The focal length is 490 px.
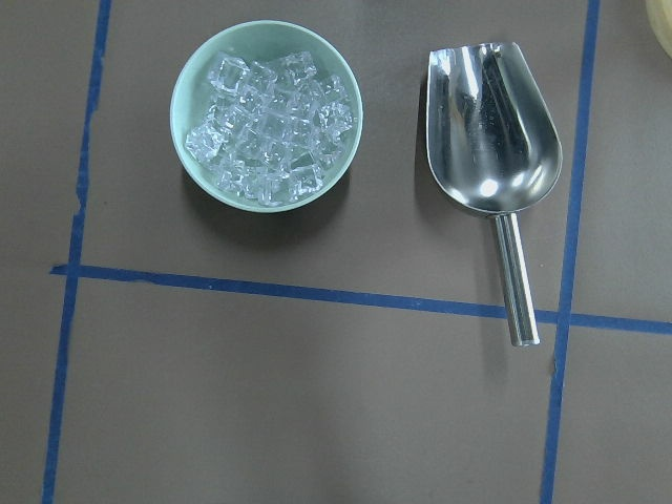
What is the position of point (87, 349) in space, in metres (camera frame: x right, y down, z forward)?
(-0.203, 0.080, 0.395)

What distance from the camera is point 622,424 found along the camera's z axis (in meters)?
0.39

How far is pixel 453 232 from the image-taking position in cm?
39.7

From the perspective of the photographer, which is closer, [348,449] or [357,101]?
[357,101]

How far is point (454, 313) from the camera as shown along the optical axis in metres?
0.40

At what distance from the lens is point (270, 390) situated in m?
0.40

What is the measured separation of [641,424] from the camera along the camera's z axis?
39.4 cm

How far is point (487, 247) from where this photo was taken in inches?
15.63

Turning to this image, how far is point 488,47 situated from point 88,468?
47.0cm

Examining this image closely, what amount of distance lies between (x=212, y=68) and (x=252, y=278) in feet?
0.54

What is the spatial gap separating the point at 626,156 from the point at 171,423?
431 mm

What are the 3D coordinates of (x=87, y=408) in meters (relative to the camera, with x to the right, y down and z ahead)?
(-0.203, 0.129, 0.394)

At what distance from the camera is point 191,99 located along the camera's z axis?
1.172 ft

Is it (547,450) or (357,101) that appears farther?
(547,450)

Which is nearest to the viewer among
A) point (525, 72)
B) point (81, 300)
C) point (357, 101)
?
point (357, 101)

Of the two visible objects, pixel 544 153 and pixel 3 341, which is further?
pixel 3 341

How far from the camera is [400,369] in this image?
1.296 ft

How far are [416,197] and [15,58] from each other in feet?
1.15

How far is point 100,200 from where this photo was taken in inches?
15.65

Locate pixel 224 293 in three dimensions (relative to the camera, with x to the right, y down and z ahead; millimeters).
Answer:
(-92, 35, 396)

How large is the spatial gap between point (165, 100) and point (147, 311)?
174 millimetres

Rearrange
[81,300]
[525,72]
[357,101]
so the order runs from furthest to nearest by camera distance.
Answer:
1. [81,300]
2. [525,72]
3. [357,101]

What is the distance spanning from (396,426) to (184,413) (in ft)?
0.57
